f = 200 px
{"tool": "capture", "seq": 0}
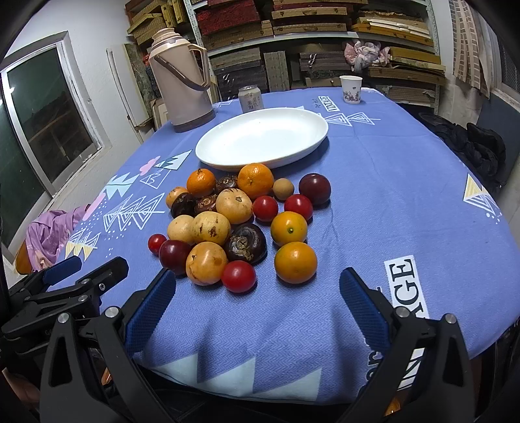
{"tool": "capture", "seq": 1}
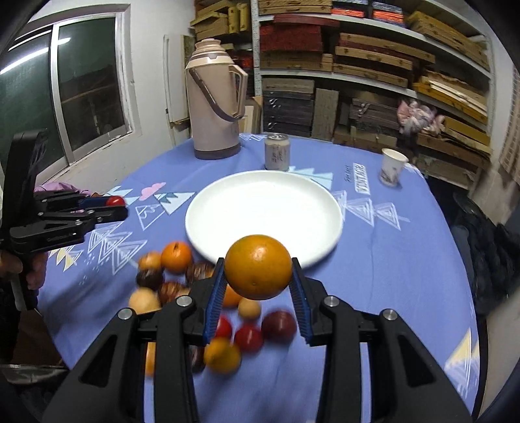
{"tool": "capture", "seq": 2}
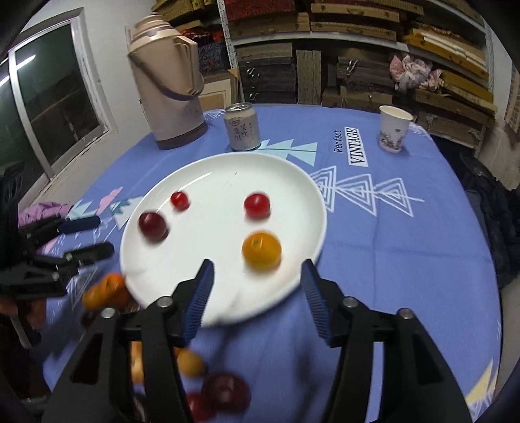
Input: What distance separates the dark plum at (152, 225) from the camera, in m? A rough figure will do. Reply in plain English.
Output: Approximately 0.22 meters.
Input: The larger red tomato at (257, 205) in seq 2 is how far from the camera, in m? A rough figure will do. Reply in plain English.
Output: The larger red tomato at (257, 205) in seq 2 sits about 0.23 meters away.
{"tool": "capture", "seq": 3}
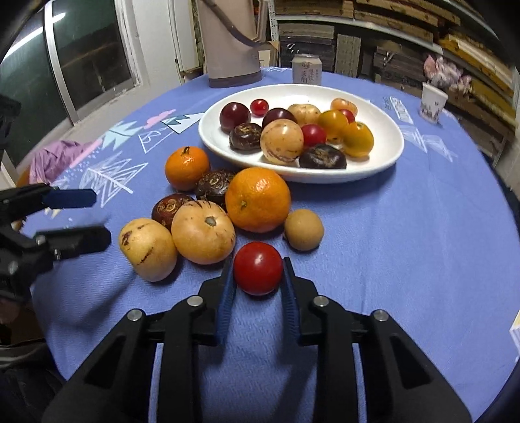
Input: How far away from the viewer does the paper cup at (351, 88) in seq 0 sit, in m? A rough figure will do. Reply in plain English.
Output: Looks like 0.46 meters.
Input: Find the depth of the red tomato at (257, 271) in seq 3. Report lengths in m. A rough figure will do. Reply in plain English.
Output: The depth is 0.10 meters.
